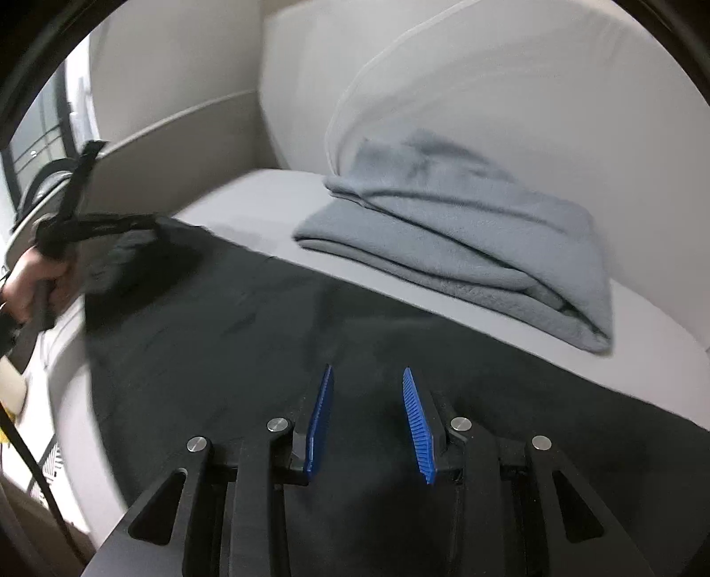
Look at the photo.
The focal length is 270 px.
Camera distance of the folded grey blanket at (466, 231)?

The camera is 25.2cm from the folded grey blanket at (466, 231).

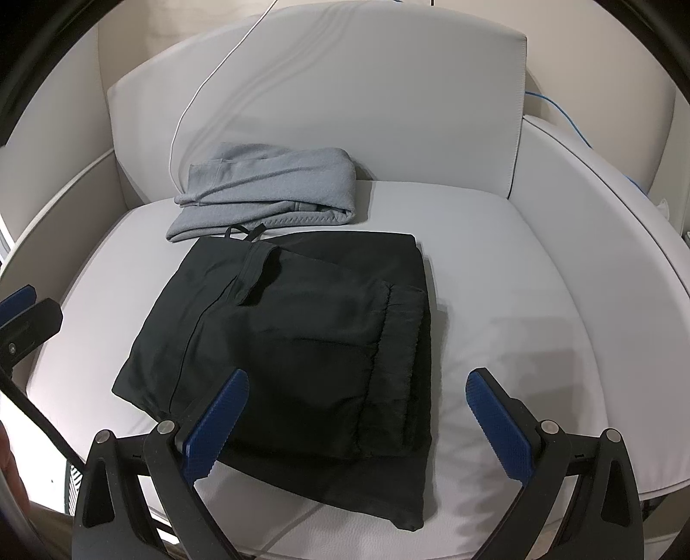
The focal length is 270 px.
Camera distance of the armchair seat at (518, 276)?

The camera is 32.5cm from the armchair seat at (518, 276).

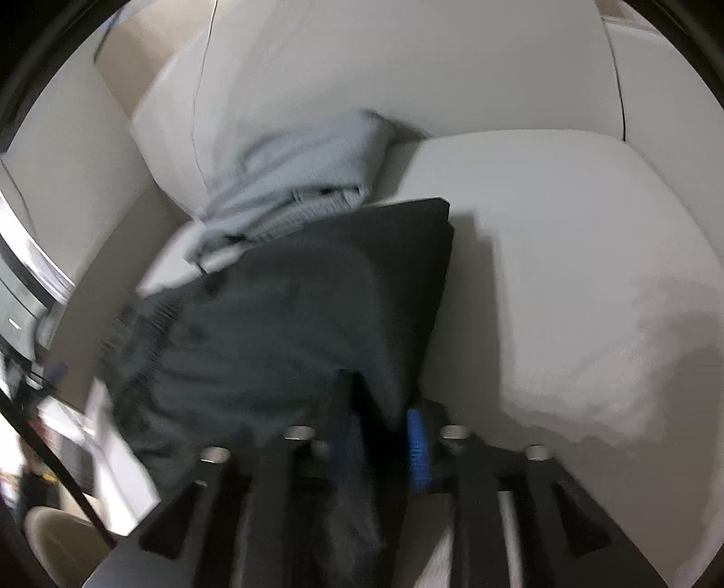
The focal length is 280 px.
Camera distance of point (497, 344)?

The camera is 14.5cm from point (497, 344).

